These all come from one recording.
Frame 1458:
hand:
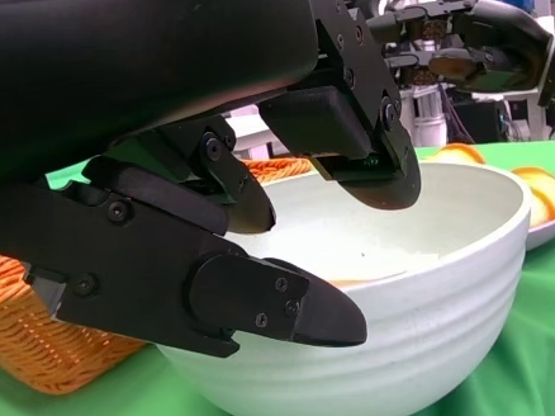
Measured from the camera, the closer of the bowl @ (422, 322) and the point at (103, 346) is the bowl @ (422, 322).
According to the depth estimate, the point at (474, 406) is 9 in from the camera.
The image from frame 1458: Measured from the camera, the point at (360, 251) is 13 in away.
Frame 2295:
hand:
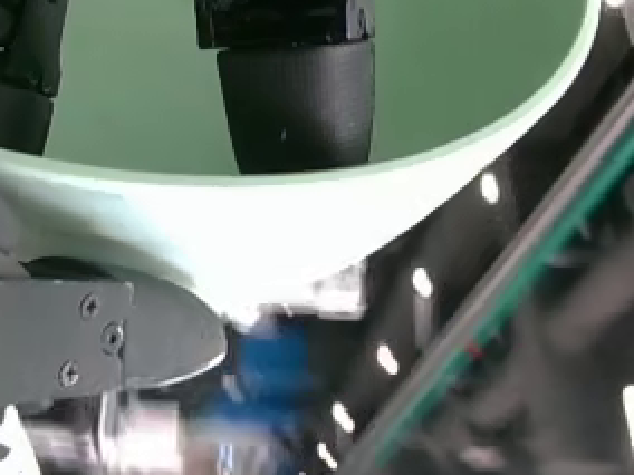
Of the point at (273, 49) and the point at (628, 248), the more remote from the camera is the point at (628, 248).
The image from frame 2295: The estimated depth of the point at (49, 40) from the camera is 6 in.
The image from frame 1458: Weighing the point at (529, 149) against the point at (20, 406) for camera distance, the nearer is the point at (20, 406).
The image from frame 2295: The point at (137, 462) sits 228 in from the camera.
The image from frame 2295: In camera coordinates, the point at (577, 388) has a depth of 196 in.
